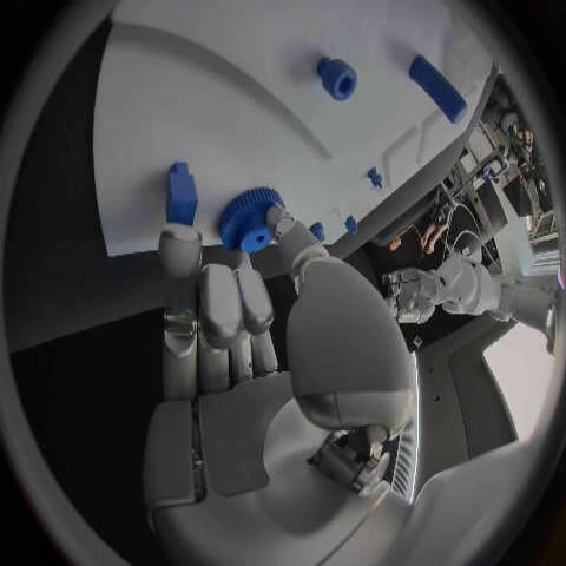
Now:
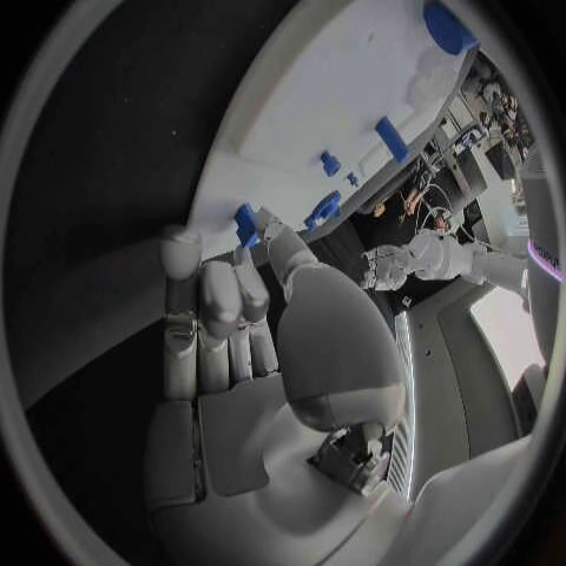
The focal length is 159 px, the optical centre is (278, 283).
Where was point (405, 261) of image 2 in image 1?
[433, 289]
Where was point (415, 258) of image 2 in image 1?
[446, 286]
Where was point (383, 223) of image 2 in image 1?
[400, 258]
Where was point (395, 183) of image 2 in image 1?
[414, 214]
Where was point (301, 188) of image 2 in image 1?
[306, 132]
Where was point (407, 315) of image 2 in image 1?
[417, 357]
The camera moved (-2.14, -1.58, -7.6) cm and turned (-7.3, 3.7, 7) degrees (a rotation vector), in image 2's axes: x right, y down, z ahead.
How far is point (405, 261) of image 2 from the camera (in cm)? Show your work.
Match in image 1: (433, 289)
Lens distortion: too large to triangulate
Depth ≈ 33.7 cm
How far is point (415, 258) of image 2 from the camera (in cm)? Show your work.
Match in image 1: (446, 286)
Lens distortion: too large to triangulate
Depth ≈ 31.2 cm
